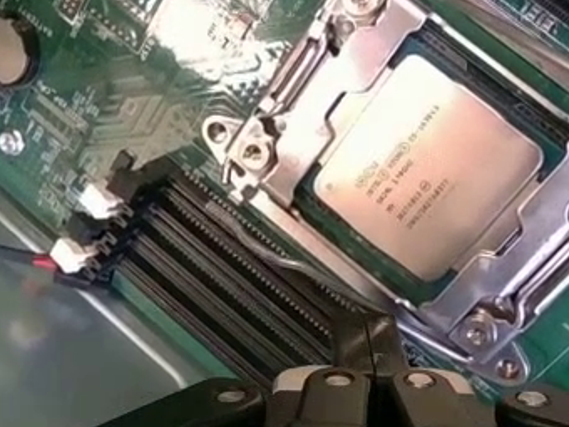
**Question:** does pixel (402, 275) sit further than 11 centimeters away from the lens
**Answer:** yes

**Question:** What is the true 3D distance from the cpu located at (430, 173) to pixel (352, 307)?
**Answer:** 5 centimeters

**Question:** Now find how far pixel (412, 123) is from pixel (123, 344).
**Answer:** 11 centimeters

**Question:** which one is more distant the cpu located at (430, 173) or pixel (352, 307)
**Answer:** pixel (352, 307)

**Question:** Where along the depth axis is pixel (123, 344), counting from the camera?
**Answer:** 19 centimeters

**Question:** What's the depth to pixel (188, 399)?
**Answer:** 11 centimeters

